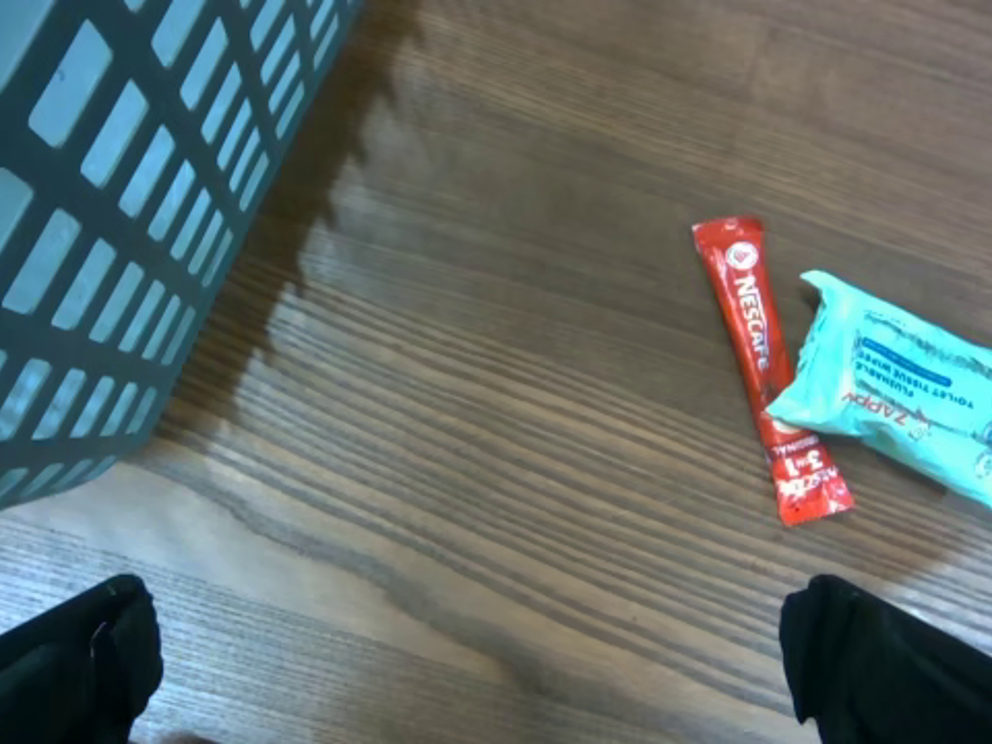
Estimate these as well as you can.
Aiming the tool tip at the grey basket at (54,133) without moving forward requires 9.5 cm left and 5.5 cm up.
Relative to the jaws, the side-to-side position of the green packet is 19.2 cm right.
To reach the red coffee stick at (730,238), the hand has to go right.
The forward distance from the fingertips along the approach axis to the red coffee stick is 26.1 cm.
